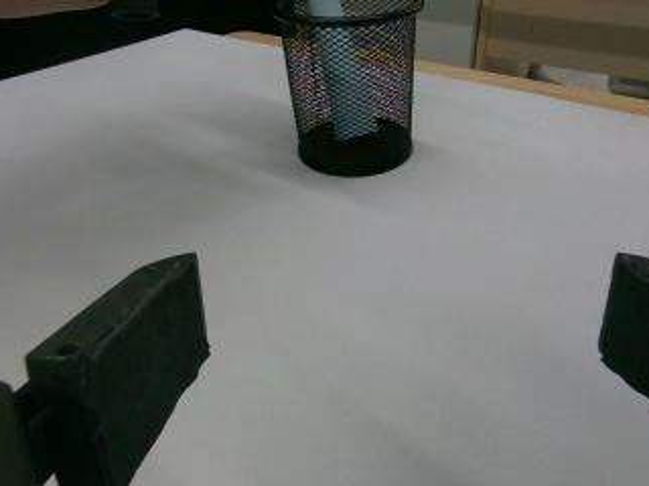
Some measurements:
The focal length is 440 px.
Q1. Is the camera closer to pixel <319, 302> than to the brush handle at pixel <345, 86>? Answer yes or no.
A1. Yes

Q2. Check if pixel <376, 377> is closer to camera than pixel <422, 211>. Answer yes or no.
A2. Yes

Q3. For this image, determine the depth of pixel <447, 49>. In inches, please. Reply in plain English.
A3. From where the picture was taken, pixel <447, 49> is about 56.6 inches away.

Q4. How far is pixel <376, 377> located from pixel <319, 302>? In inches, please. Reply in plain English.
A4. Pixel <319, 302> lies at a distance from pixel <376, 377> of about 1.9 inches.

Q5. Pixel <189, 179> nearer to the lens than pixel <130, 329>? Answer yes or no.
A5. No

Q6. Pixel <189, 179> from pixel <422, 211>, distance? In inches, please. Reply in plain English.
A6. distance from pixel <189, 179> to pixel <422, 211> is roughly 6.3 inches

